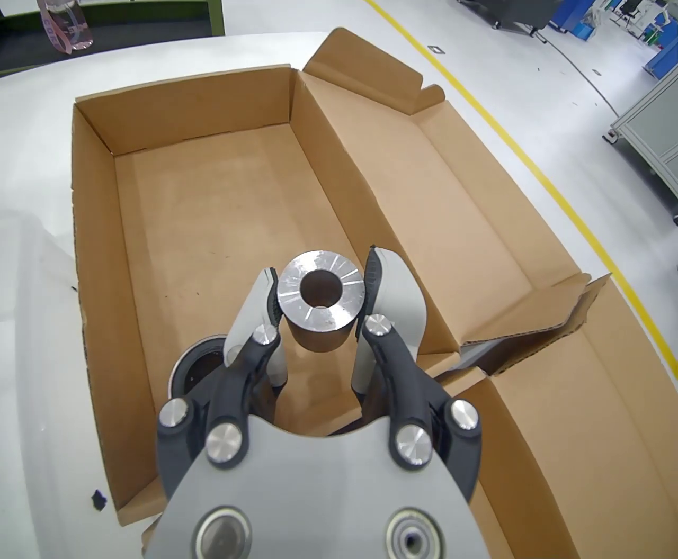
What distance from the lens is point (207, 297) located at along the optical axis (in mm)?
218

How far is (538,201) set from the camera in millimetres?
1197

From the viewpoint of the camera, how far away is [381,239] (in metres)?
0.210

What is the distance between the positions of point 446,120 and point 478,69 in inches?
76.41

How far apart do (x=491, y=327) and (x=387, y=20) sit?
2.454 meters

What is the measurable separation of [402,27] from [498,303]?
238.1cm

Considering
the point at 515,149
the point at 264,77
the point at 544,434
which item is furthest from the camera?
the point at 515,149

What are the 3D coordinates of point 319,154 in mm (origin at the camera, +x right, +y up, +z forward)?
(-12, 120, 264)

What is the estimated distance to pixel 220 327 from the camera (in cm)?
21.0

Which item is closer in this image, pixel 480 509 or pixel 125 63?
pixel 480 509

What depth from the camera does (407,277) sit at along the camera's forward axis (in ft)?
0.349

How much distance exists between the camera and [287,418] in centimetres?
18.8

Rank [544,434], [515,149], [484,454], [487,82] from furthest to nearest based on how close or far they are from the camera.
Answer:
[487,82], [515,149], [484,454], [544,434]

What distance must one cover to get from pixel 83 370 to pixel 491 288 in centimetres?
34.5

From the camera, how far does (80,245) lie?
0.160 meters

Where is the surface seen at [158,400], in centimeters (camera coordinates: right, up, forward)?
(-12.8, -9.8, 18.1)

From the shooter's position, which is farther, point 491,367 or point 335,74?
point 335,74

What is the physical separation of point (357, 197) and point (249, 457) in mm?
204

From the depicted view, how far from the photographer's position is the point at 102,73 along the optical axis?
0.311m

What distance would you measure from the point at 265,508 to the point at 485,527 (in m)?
0.245

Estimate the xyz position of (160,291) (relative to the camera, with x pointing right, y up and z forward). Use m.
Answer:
(-0.147, -0.020, 0.214)

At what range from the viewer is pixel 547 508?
139 millimetres

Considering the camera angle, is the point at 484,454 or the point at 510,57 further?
the point at 510,57
